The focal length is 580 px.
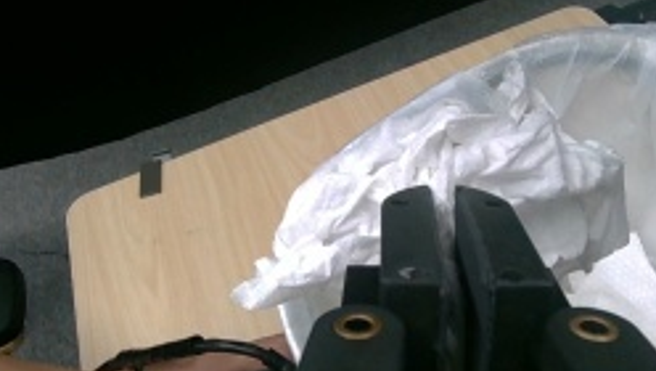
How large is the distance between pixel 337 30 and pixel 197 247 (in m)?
0.945

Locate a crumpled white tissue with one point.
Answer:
[485,157]

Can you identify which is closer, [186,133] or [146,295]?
[146,295]

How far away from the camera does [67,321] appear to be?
1.314m

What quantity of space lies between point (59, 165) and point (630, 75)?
63.38 inches

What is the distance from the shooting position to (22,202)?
1570mm

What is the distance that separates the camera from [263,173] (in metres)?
0.566

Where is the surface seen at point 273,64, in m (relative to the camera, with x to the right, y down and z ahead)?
(-0.124, -0.283, 1.374)

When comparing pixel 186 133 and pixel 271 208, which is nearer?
pixel 271 208

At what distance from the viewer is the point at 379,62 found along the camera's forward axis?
1.425 m

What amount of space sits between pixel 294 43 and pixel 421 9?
32.6 centimetres

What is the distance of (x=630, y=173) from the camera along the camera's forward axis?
0.273 metres

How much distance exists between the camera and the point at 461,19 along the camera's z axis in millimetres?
1433

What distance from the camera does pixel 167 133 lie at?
146.0 centimetres

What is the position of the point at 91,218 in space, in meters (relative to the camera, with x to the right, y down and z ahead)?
(-0.223, 0.032, 0.570)

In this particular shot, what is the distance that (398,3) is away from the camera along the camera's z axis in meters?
1.359

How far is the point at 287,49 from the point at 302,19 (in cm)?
8.1

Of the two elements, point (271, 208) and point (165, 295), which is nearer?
point (165, 295)
